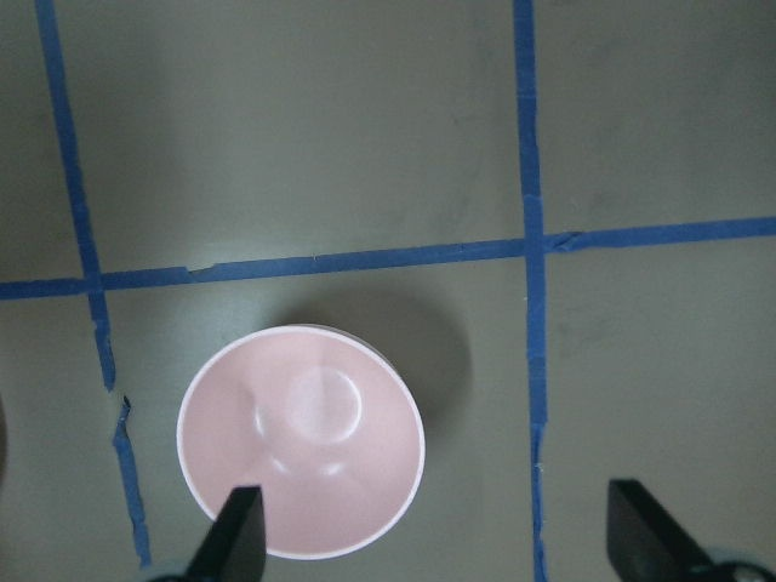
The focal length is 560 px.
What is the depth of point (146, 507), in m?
0.338
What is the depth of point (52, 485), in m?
0.337
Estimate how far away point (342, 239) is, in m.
0.299
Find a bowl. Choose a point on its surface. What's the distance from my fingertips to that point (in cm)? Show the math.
Where the fingertips would meet: at (432, 495), depth ~ 16.0 cm
Bowl: at (297, 411), depth ~ 31.6 cm
Forward = object depth - fingertip depth = 31.6 - 16.0 = 15.6 cm
Right of the fingertips ~ -6.4 cm
Down from the fingertips ~ 0.9 cm
Total distance = sqrt(forward**2 + right**2 + down**2) = sqrt(15.6**2 + (-6.4)**2 + 0.9**2) = 16.9 cm
